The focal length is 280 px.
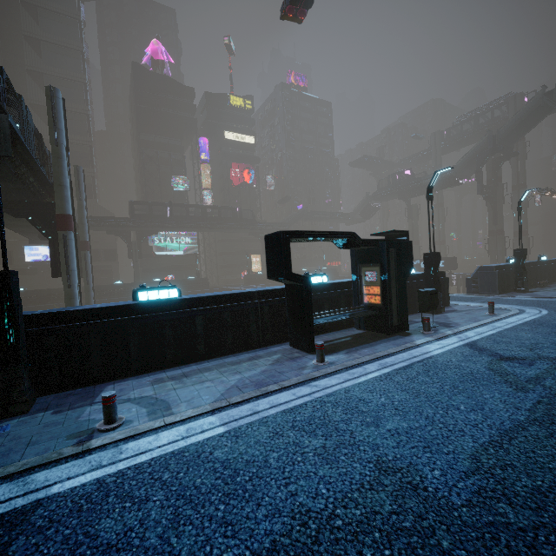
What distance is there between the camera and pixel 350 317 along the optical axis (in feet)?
31.6

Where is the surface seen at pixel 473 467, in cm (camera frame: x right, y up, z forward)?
(251, -244, 357)

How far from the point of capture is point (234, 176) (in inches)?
2486

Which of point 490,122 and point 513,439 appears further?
point 490,122

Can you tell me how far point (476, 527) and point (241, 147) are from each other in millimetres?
73271

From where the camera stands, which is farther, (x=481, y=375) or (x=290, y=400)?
(x=481, y=375)

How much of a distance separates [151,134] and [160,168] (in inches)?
329

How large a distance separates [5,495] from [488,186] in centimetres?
6008

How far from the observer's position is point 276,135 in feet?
243

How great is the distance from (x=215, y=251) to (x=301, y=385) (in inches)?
2327

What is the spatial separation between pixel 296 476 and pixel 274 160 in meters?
78.5

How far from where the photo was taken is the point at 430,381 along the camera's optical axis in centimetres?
616

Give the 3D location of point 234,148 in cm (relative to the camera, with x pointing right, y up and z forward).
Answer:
(-1044, 3089, 6612)

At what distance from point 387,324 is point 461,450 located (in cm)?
641

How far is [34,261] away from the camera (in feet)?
164

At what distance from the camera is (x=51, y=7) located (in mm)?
51594

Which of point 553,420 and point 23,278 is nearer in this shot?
point 553,420

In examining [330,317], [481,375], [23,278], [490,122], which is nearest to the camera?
[481,375]

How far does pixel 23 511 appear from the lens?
3.34m

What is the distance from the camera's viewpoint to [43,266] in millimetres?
50688

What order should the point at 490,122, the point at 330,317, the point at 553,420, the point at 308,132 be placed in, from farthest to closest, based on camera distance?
1. the point at 308,132
2. the point at 490,122
3. the point at 330,317
4. the point at 553,420

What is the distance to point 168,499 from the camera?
11.1 feet

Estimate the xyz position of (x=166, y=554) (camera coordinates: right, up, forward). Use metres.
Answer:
(-1.09, -2.70, 2.71)
